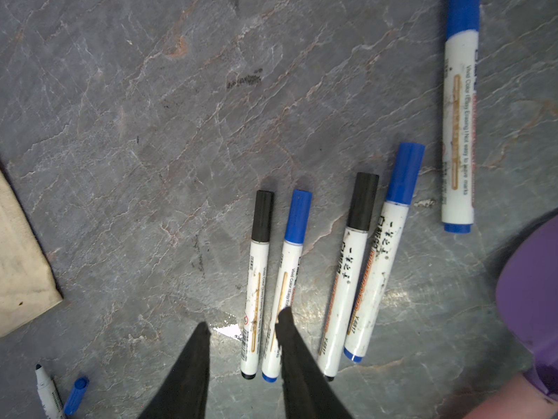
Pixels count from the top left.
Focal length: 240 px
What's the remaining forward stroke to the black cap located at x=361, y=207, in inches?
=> Roughly 2.7 in
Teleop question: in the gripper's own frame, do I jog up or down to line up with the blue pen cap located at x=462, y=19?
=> Up
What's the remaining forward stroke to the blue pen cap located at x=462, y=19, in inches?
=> Roughly 3.5 in
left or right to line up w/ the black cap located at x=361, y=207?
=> Right
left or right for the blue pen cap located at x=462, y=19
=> Right
